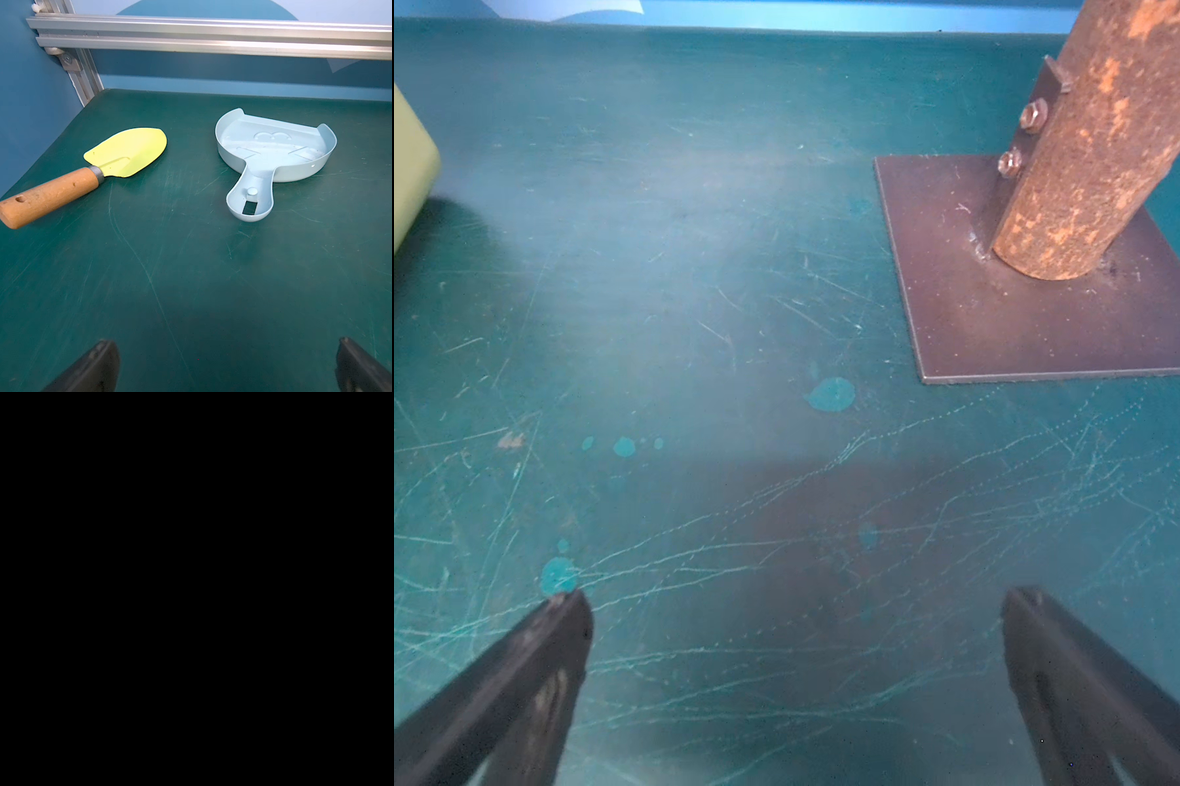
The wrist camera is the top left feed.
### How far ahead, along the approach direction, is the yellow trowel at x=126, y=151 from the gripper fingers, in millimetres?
208

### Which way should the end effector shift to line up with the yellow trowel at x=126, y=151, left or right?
left

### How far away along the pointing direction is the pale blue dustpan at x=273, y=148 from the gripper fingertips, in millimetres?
221

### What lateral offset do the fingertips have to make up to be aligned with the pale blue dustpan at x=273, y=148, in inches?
right 2.3

